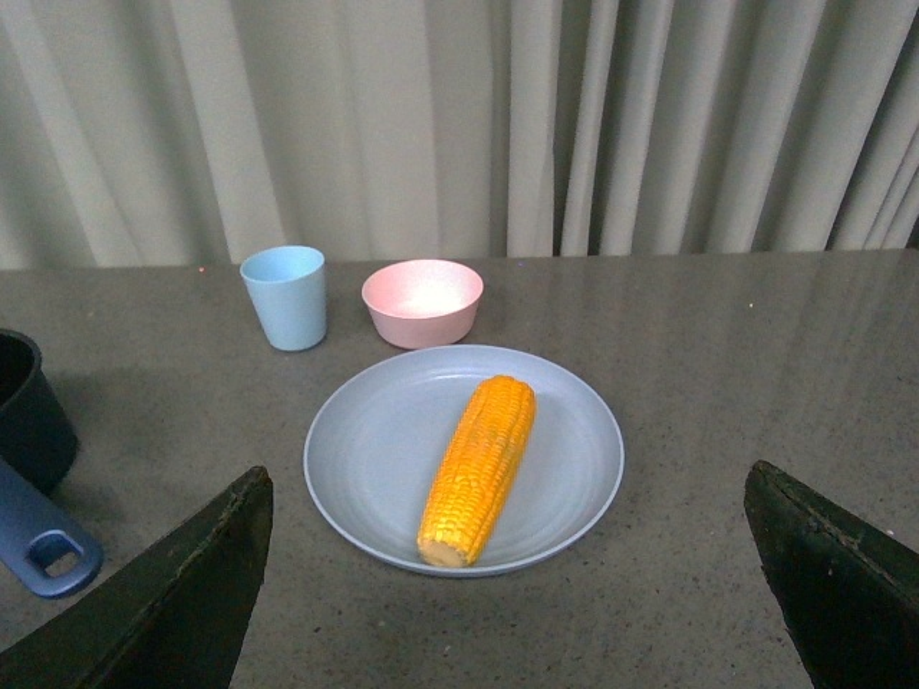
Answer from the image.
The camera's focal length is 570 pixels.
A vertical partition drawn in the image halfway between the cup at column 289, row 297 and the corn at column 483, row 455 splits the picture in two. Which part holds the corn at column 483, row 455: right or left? Right
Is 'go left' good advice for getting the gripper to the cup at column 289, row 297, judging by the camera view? Yes
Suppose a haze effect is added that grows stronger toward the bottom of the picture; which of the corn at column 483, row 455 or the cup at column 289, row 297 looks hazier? The corn
